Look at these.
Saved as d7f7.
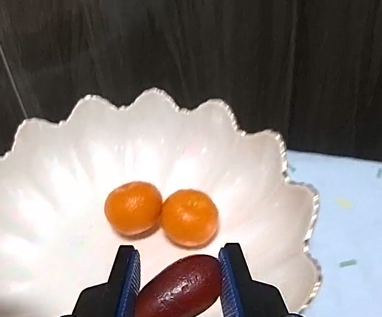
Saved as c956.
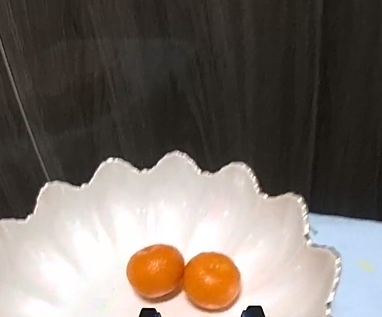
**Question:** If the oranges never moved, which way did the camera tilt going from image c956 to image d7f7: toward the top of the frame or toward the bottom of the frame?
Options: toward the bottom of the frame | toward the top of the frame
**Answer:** toward the bottom of the frame

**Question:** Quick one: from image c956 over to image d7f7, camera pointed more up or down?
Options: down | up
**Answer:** down

